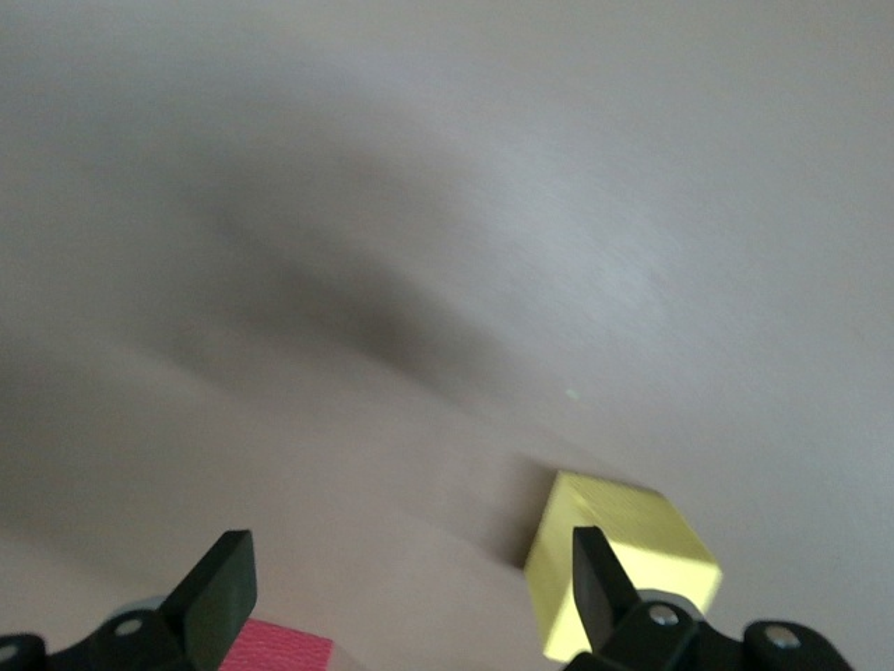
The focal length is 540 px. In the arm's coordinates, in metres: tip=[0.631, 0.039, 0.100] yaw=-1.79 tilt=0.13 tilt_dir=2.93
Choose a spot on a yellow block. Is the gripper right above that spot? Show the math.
Yellow block: pixel (662, 555)
Where the gripper would land: (425, 409)
Offset right in the image ≈ 0.099 m
Offset up in the image ≈ -0.046 m
Image right, in the arm's axes = (cos(yaw), sin(yaw)) = (cos(-1.79), sin(-1.79)) = (-0.217, -0.976)
Image up, in the arm's axes = (-sin(yaw), cos(yaw)) = (0.976, -0.217)
Move = offset right × image right + offset up × image up = 0.099 × (-0.217, -0.976) + (-0.046) × (0.976, -0.217) = (-0.066, -0.087) m
Target = tip + move = (0.631, 0.039) + (-0.066, -0.087) = (0.565, -0.048) m
Distance to move = √((-0.066)² + (-0.087)²) = 0.109 m
Lined up (within 0.02 m)? 0.109 ≥ 0.02, so no
